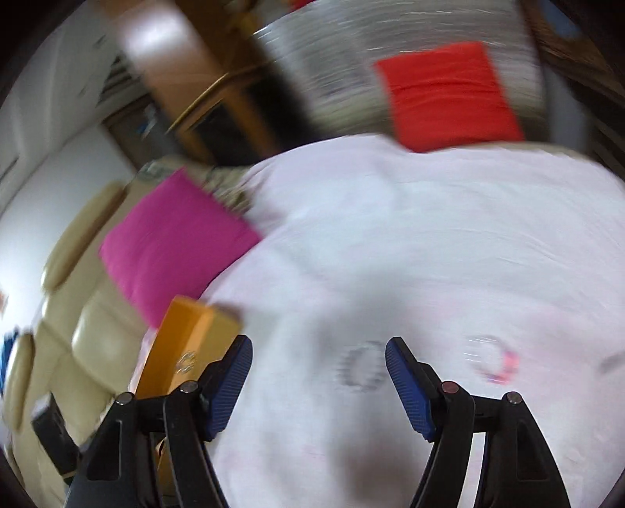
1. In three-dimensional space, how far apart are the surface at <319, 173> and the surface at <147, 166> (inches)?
Estimated: 31.9 in.
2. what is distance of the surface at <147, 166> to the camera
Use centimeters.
Estimated at 77.7 cm.
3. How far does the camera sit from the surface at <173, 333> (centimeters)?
About 44.4 cm.
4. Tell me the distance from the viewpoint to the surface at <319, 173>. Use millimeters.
That's 558 mm.
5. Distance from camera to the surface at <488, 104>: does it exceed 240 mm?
Yes
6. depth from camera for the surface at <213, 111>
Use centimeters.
Around 72.4 cm.
